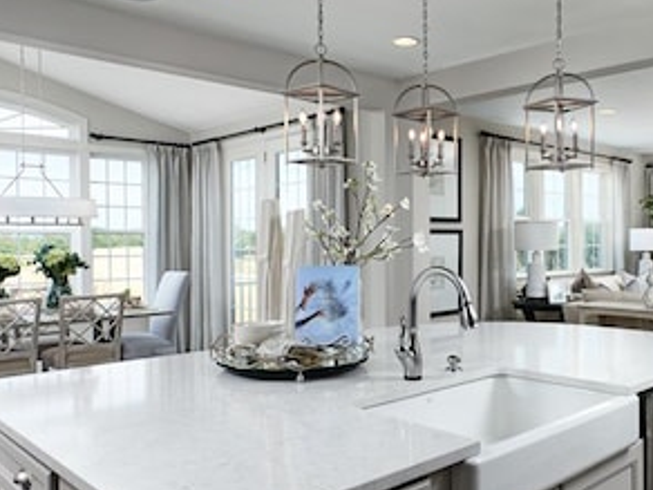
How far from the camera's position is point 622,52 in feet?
13.7

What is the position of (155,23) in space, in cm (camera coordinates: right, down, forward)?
(-96, -125, 435)

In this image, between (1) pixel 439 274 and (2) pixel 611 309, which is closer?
(1) pixel 439 274

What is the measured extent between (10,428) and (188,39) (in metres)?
3.28

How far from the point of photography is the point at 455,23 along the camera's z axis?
14.0 ft

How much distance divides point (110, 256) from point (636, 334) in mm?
6040

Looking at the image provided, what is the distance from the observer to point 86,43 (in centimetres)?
409

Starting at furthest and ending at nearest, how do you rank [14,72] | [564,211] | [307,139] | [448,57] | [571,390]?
[564,211] > [14,72] > [448,57] > [307,139] > [571,390]

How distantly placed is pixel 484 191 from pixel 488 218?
28 centimetres

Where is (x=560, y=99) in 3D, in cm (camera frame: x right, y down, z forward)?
(88, -53, 269)

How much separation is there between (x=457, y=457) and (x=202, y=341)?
6.77m

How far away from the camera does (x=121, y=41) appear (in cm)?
422

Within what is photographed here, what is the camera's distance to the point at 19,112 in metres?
7.31

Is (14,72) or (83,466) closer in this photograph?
(83,466)

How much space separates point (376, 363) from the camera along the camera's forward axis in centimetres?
250

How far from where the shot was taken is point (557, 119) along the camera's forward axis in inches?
111

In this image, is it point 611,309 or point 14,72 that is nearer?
point 611,309

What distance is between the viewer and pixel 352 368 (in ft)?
7.60

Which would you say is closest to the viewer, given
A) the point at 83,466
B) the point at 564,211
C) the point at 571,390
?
the point at 83,466

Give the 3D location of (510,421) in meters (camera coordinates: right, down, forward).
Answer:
(0.63, 0.60, 2.35)

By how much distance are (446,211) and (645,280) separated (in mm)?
2479

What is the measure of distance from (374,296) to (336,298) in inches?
122

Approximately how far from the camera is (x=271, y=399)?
1.95 metres
